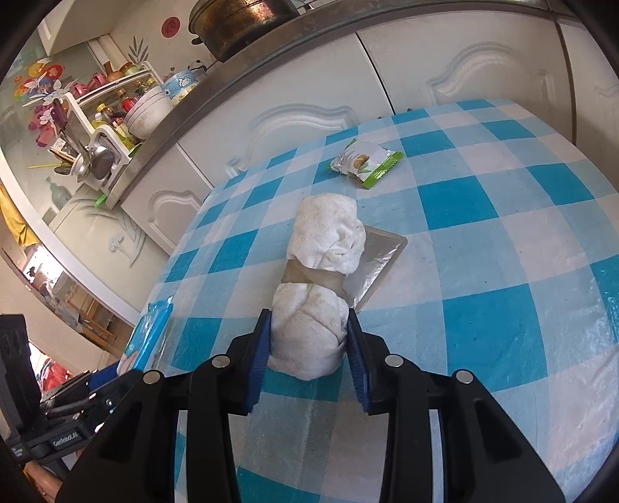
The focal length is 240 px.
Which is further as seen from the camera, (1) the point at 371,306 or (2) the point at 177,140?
(2) the point at 177,140

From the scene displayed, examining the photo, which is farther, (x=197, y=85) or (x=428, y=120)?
(x=197, y=85)

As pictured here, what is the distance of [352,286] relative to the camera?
15.1cm

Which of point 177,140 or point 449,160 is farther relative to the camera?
point 177,140

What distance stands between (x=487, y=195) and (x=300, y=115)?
32.5cm

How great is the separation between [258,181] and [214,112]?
0.573 ft

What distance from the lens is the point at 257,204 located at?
1.016ft

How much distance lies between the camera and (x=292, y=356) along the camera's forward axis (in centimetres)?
10.2

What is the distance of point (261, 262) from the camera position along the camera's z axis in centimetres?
21.9

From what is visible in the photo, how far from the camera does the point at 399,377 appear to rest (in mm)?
65

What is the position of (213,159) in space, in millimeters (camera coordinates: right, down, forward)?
(-207, -204, 445)

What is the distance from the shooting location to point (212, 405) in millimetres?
53

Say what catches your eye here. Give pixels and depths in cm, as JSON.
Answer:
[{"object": "banded tissue wad", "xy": [321, 278], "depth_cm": 11.4}]

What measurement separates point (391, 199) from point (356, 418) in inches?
6.57

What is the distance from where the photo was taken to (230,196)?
39.2 centimetres

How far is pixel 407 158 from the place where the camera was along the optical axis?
0.221 metres

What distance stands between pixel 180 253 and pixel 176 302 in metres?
0.119

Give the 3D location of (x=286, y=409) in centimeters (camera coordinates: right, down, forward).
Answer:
(-1.4, 8.9, 11.7)
